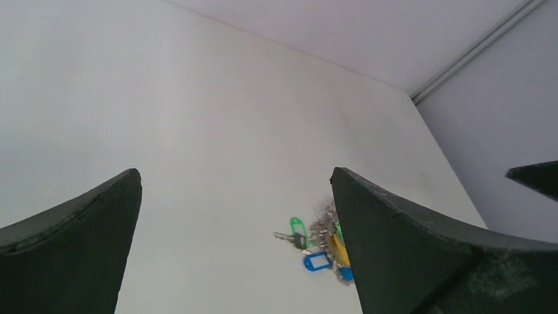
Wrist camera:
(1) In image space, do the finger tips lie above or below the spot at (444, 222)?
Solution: Above.
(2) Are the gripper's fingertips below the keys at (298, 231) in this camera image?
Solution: No.
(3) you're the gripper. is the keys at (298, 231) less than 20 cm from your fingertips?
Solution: No.
